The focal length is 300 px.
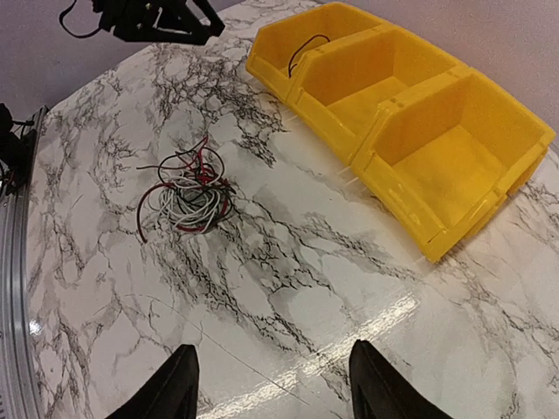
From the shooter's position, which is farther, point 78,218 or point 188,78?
point 188,78

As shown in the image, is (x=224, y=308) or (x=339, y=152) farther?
(x=339, y=152)

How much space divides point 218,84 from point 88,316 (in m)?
0.38

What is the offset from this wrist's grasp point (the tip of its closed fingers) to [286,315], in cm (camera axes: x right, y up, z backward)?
(1.1, -4.1, -15.2)

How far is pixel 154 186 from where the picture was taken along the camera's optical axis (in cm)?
35.8

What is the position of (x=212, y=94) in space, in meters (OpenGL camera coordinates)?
(-0.092, 0.173, -0.436)

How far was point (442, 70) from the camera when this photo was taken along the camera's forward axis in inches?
11.26

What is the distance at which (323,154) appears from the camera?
0.33 metres

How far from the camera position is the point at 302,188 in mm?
311

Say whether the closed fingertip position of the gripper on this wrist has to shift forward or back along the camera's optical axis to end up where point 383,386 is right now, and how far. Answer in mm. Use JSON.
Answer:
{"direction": "back", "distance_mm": 28}

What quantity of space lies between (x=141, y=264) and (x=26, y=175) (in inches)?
15.74

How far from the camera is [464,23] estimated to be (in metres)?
0.32

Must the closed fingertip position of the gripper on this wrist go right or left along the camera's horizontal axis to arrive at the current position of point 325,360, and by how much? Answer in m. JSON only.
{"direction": "right", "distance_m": 0.042}

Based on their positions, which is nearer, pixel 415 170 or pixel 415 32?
pixel 415 170

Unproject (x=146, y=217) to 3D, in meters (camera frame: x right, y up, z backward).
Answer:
(-0.148, -0.013, -0.334)

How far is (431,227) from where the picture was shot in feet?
0.71

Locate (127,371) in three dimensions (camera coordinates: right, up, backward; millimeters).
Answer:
(-140, -160, -240)

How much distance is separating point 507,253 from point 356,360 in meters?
0.24

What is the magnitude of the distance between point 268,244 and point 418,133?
18.9cm

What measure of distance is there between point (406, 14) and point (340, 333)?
0.50 metres

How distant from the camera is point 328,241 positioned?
0.27m

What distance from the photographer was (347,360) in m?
0.21

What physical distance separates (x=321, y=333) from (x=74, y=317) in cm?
27.6

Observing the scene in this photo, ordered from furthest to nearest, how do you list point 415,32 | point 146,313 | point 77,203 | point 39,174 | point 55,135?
point 55,135, point 39,174, point 415,32, point 77,203, point 146,313

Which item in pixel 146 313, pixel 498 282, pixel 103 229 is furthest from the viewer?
pixel 103 229

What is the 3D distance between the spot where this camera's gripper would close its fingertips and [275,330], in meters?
0.16

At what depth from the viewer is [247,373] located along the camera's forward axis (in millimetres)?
225
